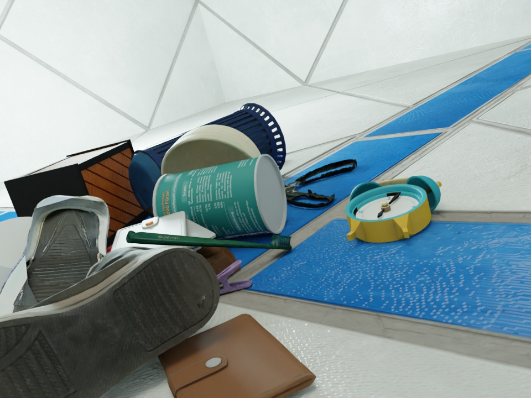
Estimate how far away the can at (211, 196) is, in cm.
65.5
